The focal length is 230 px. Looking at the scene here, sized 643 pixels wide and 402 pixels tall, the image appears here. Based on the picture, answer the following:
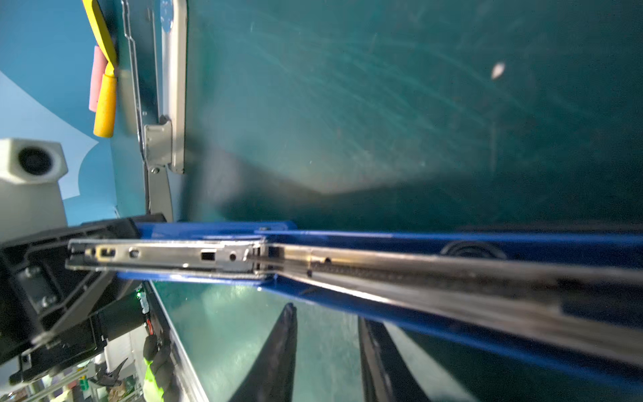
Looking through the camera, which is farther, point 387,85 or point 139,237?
point 139,237

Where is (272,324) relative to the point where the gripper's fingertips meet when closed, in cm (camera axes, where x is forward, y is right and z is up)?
(6.6, -3.6, -4.3)

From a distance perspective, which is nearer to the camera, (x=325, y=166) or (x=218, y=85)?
(x=325, y=166)

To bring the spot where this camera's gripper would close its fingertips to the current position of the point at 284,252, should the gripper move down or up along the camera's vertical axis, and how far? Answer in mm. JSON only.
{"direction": "up", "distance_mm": 23}

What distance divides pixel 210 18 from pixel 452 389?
0.767 ft

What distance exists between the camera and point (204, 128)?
7.43 inches

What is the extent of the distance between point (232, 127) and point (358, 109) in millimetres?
102

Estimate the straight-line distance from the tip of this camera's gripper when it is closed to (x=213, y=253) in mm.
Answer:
62

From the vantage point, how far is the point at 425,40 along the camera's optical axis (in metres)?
0.074

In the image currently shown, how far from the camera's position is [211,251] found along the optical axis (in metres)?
0.115

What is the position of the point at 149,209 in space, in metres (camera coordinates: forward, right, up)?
(0.231, -0.179, -0.024)

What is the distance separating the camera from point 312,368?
0.136 metres

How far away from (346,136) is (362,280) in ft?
0.181

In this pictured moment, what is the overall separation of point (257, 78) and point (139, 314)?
48.3cm

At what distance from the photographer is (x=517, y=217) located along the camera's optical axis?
65 mm

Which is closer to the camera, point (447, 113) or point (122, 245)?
point (447, 113)

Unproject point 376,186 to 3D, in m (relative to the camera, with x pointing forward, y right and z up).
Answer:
(0.092, 0.022, -0.001)

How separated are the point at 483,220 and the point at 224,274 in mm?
113

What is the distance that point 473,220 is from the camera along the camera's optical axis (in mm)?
72

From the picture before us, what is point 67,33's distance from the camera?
0.438m

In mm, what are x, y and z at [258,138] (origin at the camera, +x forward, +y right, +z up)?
(141, -41, 27)

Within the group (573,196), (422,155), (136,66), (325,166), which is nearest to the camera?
(573,196)

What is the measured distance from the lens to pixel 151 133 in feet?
0.667

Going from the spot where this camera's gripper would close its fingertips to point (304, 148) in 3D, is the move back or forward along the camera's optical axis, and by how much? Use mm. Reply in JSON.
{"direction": "forward", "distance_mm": 21}

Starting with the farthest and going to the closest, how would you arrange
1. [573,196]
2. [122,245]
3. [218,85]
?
[218,85] > [122,245] > [573,196]

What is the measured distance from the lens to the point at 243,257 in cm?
10.8

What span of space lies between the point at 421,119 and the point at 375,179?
0.089 feet
